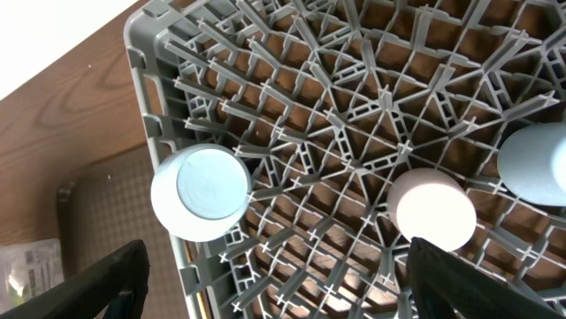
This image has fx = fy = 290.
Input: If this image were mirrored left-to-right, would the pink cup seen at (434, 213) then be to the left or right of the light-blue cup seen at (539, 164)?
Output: right
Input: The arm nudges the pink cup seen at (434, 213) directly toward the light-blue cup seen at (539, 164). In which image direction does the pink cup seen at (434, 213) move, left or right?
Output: right
